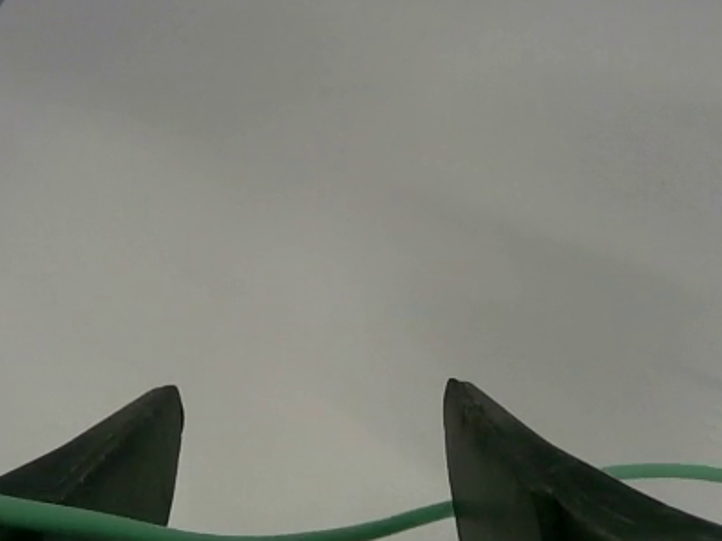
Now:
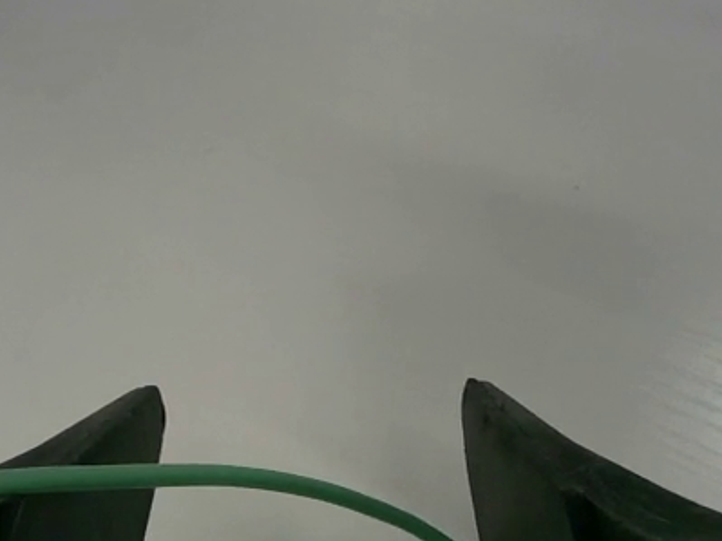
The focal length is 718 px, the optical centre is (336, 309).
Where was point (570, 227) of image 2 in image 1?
[656, 209]
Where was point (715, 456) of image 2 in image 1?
out of view
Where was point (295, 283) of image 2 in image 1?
[421, 253]
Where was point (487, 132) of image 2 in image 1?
[587, 137]
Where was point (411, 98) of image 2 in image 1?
[522, 110]
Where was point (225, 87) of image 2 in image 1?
[360, 101]
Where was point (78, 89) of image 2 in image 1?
[230, 102]
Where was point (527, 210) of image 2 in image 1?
[620, 196]
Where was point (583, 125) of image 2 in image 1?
[668, 131]
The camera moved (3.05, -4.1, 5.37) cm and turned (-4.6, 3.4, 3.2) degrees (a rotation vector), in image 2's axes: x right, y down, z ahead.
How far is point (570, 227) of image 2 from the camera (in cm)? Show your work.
In image 1: (656, 209)
Lens distortion: small
With the camera's turn undone = (656, 209) rotated by (4.6, -3.4, -3.2) degrees = (603, 136)
Disparity in y = 136 − 227 = -91 px
Pixels from centre = 136 − 309 = -173 px
Depth = (focal length × move down − pixels from centre × move ahead) / disparity = (718 × (-4.1) − (-173) × 5.37) / (-91) = (-2943.8 − (-929.01)) / (-91) = -2014.79 / (-91) = 22.1 cm
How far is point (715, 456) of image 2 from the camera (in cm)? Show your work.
In image 1: out of view, so can't triangulate
Estimated depth ≈ 18.5 cm
